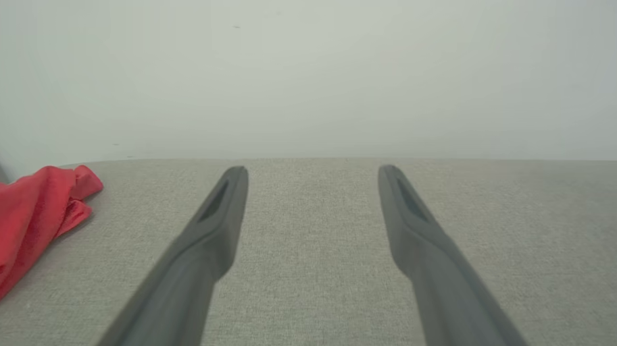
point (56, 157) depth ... 71.3 cm
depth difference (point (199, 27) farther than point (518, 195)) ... 19.7 cm
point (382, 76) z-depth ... 60.0 cm
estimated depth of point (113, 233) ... 33.3 cm
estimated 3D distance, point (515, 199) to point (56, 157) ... 85.2 cm
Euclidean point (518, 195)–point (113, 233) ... 43.9 cm
